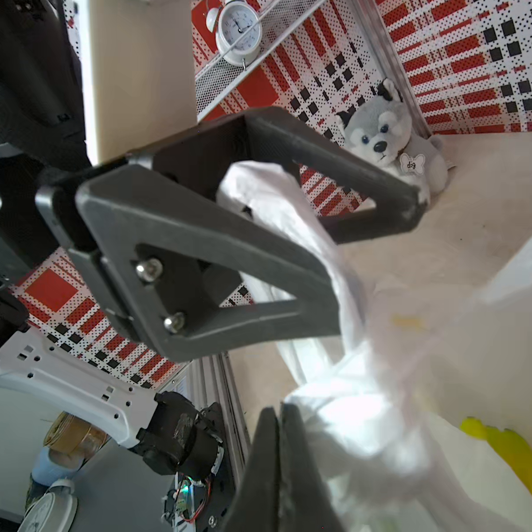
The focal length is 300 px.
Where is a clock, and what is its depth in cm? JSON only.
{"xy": [234, 25], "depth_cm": 51.1}
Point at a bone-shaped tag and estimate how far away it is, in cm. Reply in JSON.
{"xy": [411, 163], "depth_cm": 54.1}
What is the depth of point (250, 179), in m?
0.090
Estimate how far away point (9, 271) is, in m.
0.208
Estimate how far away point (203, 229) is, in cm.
8.4
